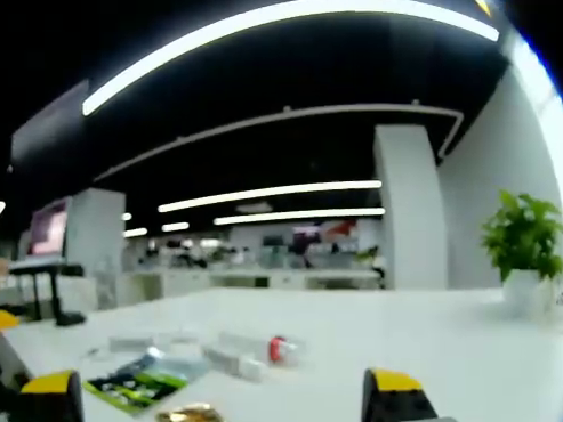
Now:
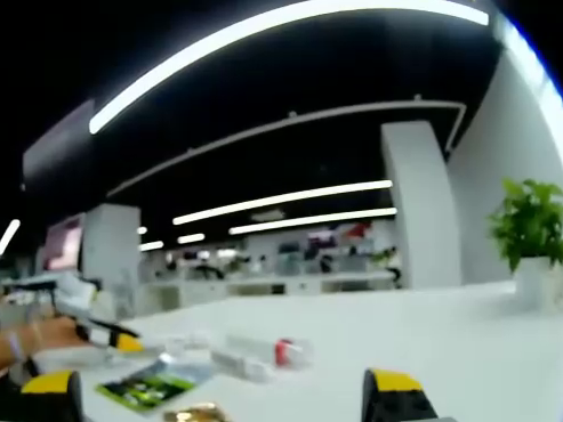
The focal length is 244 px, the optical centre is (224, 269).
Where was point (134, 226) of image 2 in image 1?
[119, 212]
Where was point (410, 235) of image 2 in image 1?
[397, 236]
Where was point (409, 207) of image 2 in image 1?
[398, 208]
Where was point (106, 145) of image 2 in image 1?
[98, 128]
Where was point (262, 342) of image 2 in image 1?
[256, 339]
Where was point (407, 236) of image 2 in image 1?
[394, 237]
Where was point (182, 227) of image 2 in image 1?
[167, 215]
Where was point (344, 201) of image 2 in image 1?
[331, 198]
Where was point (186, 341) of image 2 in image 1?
[175, 335]
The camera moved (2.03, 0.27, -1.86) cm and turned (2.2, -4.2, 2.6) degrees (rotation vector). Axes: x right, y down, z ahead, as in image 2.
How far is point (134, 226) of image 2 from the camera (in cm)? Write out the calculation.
In image 1: (119, 212)
Lens distortion: too large to triangulate
Depth by eye ~ 462.7 cm
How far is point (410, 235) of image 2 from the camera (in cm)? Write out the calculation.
In image 1: (397, 236)
Lens distortion: too large to triangulate
Depth by eye ~ 215.3 cm
